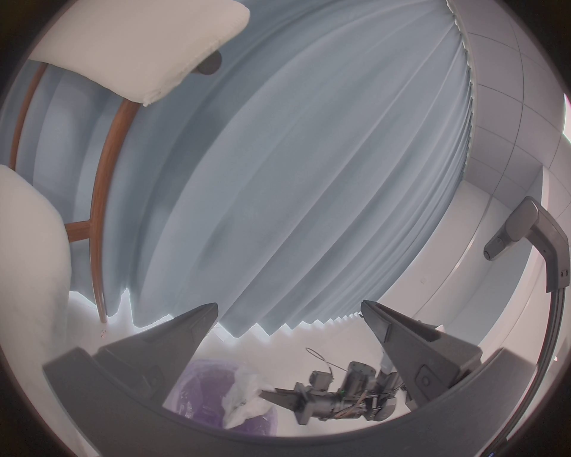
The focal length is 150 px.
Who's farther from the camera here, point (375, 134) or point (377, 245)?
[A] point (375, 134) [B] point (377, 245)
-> B
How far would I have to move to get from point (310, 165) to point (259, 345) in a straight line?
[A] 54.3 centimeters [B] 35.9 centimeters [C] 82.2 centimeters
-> C
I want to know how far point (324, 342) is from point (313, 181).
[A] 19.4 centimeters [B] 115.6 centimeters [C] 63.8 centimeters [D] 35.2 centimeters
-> B
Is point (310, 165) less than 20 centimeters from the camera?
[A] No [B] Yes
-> A
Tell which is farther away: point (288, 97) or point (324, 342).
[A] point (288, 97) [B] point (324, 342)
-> B
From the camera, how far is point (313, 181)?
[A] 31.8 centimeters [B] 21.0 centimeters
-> A
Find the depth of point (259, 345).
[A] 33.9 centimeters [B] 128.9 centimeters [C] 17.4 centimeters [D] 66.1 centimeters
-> D
